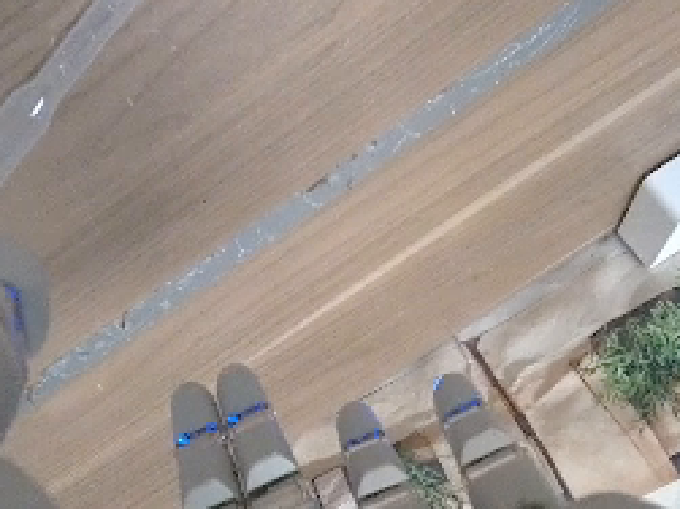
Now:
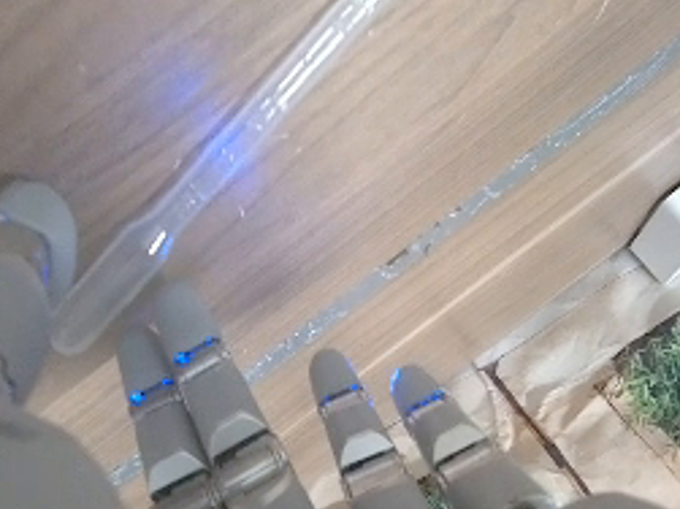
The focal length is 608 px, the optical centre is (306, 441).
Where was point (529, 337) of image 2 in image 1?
[512, 315]
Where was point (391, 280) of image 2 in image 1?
[318, 210]
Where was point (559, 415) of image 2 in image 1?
[532, 388]
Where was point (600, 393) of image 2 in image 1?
[573, 370]
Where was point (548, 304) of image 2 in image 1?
[532, 283]
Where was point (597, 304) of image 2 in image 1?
[581, 285]
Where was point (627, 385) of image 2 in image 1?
[601, 363]
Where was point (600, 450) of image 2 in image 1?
[567, 422]
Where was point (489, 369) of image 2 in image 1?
[470, 343]
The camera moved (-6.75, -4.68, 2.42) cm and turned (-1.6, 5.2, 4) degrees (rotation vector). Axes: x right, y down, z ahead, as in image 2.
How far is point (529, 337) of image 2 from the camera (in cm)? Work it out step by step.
Match in image 1: (512, 315)
Lens distortion: small, but non-square pixels can throw off triangulation
Depth ≈ 52.0 cm
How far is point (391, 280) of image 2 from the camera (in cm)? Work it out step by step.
Match in image 1: (318, 210)
Lens distortion: small, but non-square pixels can throw off triangulation
Depth ≈ 27.5 cm
